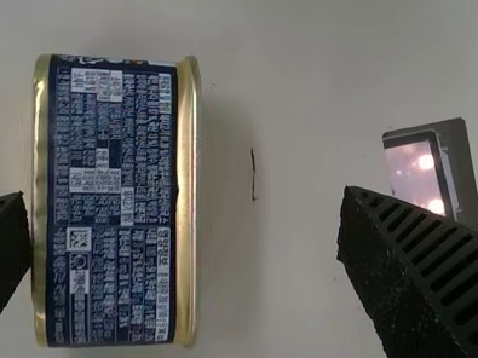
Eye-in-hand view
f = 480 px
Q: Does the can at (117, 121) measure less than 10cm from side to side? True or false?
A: true
